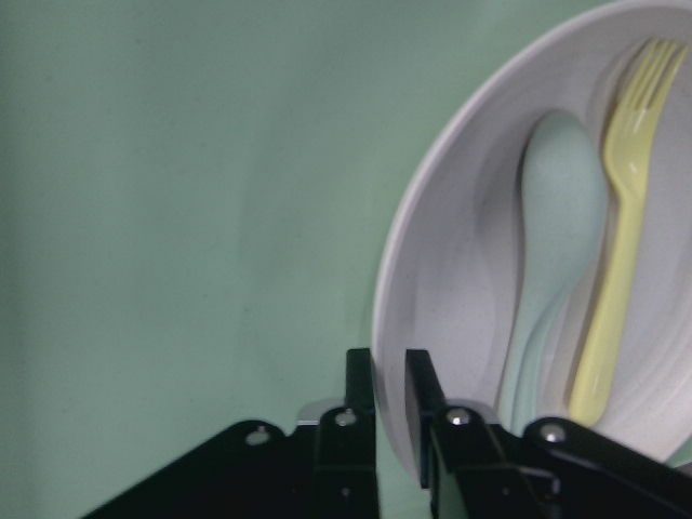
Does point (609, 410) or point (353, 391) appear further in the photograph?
point (609, 410)

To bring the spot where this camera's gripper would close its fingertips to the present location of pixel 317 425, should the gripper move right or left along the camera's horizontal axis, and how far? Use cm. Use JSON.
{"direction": "left", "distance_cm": 2.0}

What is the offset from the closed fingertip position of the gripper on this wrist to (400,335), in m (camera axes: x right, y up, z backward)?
(0.004, 0.012, -0.011)

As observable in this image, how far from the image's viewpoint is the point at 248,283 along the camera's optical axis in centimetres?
15.4

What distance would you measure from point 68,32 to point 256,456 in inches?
4.11

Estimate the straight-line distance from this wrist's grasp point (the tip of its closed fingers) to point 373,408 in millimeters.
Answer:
40

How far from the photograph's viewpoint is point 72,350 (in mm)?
139

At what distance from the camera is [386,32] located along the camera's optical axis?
146mm

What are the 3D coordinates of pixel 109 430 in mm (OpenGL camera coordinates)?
(-73, -52, -151)

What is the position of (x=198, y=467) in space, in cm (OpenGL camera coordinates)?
(-3.0, -4.0, -9.6)

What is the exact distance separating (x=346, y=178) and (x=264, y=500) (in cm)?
9.2

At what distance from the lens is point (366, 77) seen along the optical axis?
0.148 meters

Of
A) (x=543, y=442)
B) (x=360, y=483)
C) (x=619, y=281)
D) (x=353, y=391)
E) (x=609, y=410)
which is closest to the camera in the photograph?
(x=360, y=483)

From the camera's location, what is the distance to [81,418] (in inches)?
5.76

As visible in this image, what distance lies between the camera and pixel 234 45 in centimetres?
13.2

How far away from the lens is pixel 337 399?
0.405ft

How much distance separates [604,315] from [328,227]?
126mm

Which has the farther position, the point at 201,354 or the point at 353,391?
the point at 201,354

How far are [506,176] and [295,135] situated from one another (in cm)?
7.3

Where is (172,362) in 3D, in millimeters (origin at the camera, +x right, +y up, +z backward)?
(-55, -32, -152)

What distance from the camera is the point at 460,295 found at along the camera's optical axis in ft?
0.607

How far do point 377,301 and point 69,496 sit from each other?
4.34 inches

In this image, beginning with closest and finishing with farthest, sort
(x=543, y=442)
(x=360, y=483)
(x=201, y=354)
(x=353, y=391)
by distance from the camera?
(x=360, y=483) → (x=543, y=442) → (x=353, y=391) → (x=201, y=354)

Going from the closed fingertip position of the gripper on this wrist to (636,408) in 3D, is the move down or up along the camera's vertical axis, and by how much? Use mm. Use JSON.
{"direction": "down", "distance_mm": 33}

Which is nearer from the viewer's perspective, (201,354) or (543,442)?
(543,442)

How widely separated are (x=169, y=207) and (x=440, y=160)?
7.9 cm

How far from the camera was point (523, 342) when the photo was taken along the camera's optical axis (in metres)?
0.200
